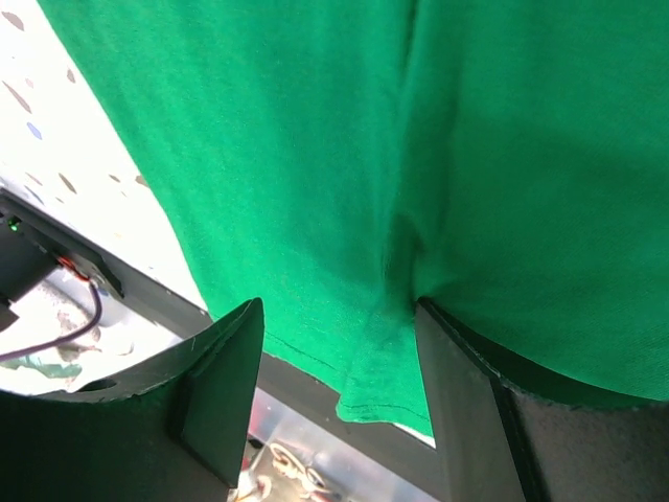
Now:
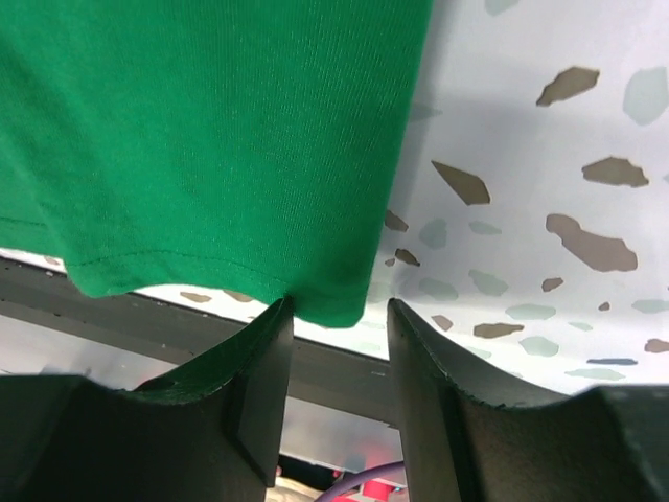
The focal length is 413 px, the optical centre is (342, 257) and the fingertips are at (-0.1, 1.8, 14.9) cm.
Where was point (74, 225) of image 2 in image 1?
[363, 389]
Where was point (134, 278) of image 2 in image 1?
[374, 415]
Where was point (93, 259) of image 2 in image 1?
[359, 405]
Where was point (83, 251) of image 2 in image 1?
[357, 401]
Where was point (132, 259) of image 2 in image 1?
[381, 408]
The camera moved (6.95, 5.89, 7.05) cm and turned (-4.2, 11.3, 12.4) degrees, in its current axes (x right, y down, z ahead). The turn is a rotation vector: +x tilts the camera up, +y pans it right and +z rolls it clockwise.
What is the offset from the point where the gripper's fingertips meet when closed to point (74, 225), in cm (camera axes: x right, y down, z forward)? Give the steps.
Same point in image 1: (363, 389)
Lens distortion: small
Without the rotation = (363, 389) rotated by (4.2, -11.3, -12.4) degrees = (306, 358)
Shift in x = 306 - 74 = 232 px
Pixels from centre = 306 - 342 = -36 px
Depth = (focal length * move right - pixels from centre * move ahead) / shift = (413 * 6.95 - (-36) * 7.05) / 232 = (2870.35 - (-253.8)) / 232 = 3124.15 / 232 = 13.5 cm
Right of the camera = (x - centre x) * depth / focal length = (74 - 342) * 13.5 / 413 = -8.8 cm
Down from the camera = (y - centre y) * depth / focal length = (225 - 257) * 13.5 / 413 = -1.0 cm
From the fingertips = (right, down, depth) - fingertips = (-8.8, -1.0, 13.5) - (-0.1, 1.8, 14.9) = (-8.7, -2.8, -1.4) cm
Between the fingers? no
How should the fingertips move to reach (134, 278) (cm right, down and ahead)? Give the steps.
Same point in image 1: (374, 415)
Lens distortion: small
Without the rotation = (374, 415) rotated by (4.2, -11.3, -12.4) degrees = (322, 379)
Shift in x = 322 - 134 = 188 px
Pixels from centre = 322 - 342 = -20 px
Depth = (focal length * move right - pixels from centre * move ahead) / shift = (413 * 6.95 - (-20) * 7.05) / 188 = (2870.35 - (-141)) / 188 = 3011.35 / 188 = 16.0 cm
Right of the camera = (x - centre x) * depth / focal length = (134 - 342) * 16.0 / 413 = -8.1 cm
Down from the camera = (y - centre y) * depth / focal length = (278 - 257) * 16.0 / 413 = 0.8 cm
From the fingertips = (right, down, depth) - fingertips = (-8.1, 0.8, 16.0) - (-0.1, 1.8, 14.9) = (-8.0, -1.0, 1.1) cm
Between the fingers? no
